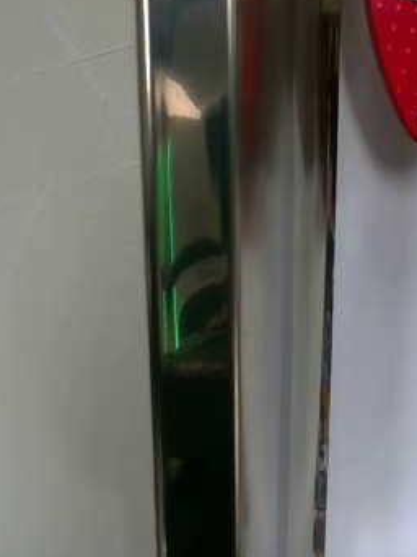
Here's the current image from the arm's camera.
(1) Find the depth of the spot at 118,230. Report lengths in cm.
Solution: Somewhere near 11.2 cm.
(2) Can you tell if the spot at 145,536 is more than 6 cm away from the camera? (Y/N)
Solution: Y
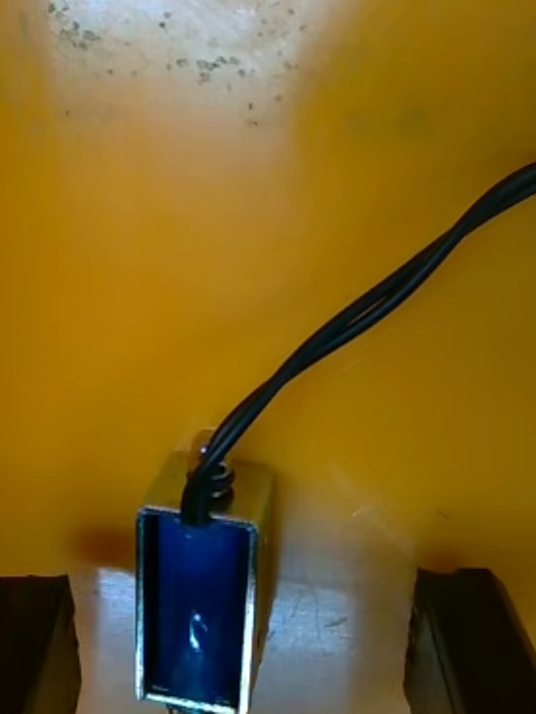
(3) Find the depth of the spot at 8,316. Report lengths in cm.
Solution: Somewhere near 10.5 cm.
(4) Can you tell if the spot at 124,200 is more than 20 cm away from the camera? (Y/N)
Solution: N
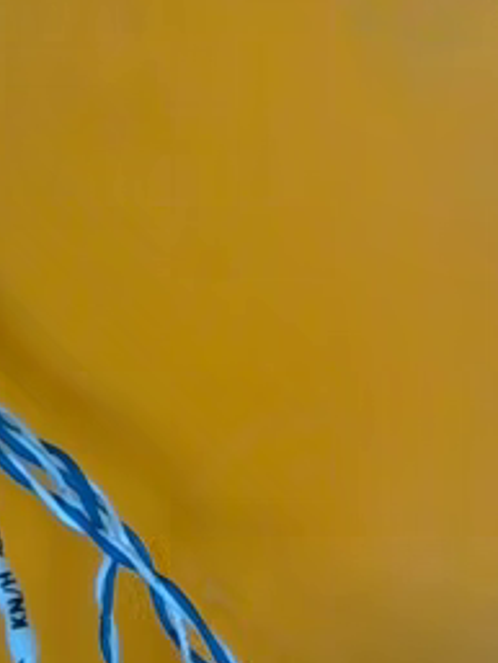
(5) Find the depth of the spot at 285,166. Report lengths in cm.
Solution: Somewhere near 12.7 cm.
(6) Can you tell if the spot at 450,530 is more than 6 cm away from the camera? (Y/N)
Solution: Y
